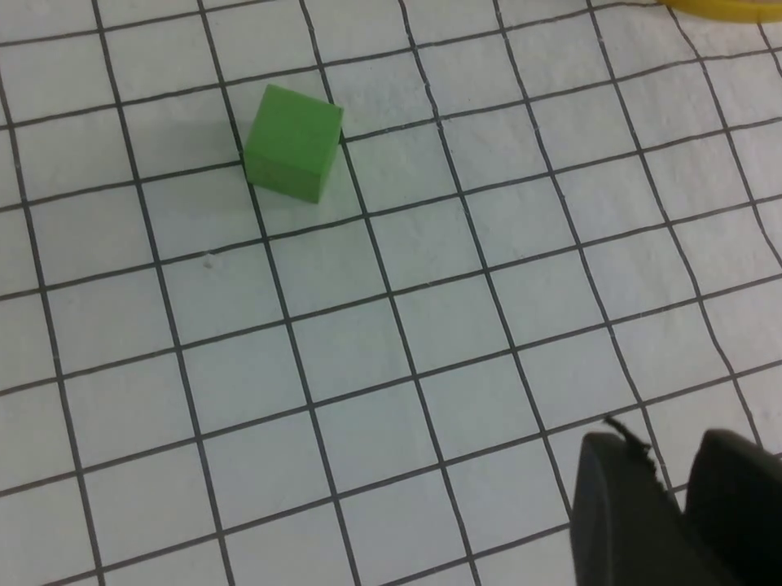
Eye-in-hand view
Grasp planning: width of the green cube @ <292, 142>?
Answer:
38 mm
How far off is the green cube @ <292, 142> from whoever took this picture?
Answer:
319 mm
